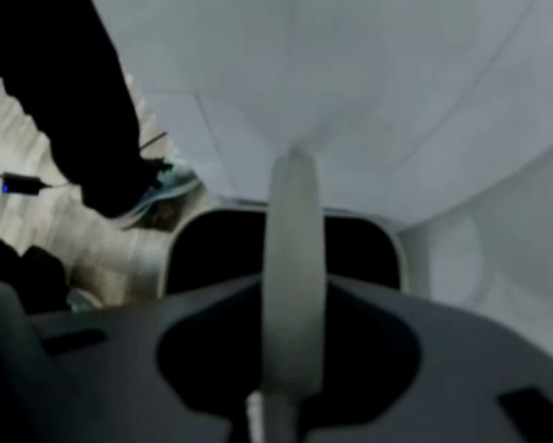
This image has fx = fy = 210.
Between pixel (412, 62) and pixel (230, 180), the one more in the foreground is pixel (412, 62).
Seen from the camera, pixel (239, 195) lies at a depth of 9 in.
Pixel (215, 22) appears at a camera distance of 2 in.
In camera coordinates, pixel (160, 141) has a depth of 21 in.
The range from the camera to pixel (275, 26) is 2 in.
The Euclidean distance from pixel (412, 62) to pixel (215, 22) measures 3 in.
Going straight from pixel (230, 180) to pixel (466, 255) covers 10 in.
